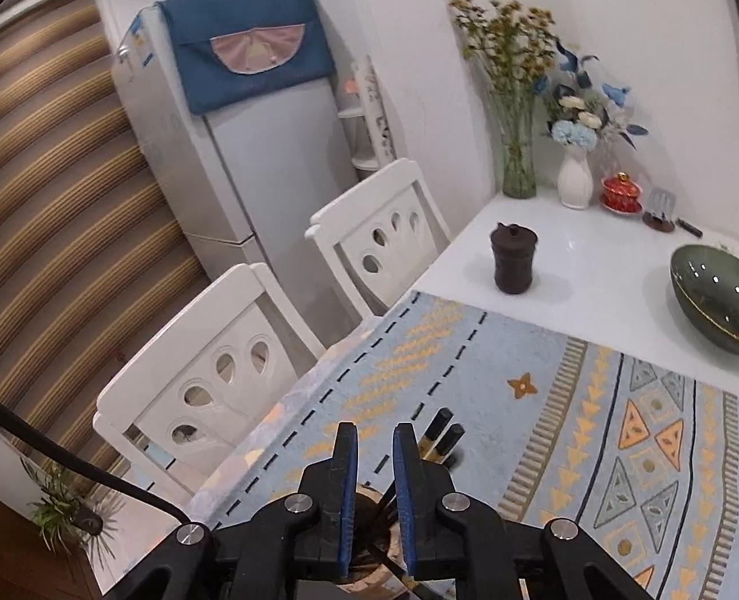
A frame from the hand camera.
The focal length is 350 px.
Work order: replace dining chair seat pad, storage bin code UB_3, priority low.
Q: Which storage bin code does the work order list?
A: The work order lists storage bin code UB_3.
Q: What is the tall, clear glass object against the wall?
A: A vase holding flowers
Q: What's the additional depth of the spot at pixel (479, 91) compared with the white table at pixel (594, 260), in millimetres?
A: 126
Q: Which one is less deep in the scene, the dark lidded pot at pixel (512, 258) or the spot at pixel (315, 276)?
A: dark lidded pot at pixel (512, 258)
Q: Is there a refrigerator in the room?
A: Yes, there is a refrigerator behind the chairs.
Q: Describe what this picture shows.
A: A black gripper is held over a dining table with a patterned blue cloth, with white chairs, a fridge and vases of flowers around it.
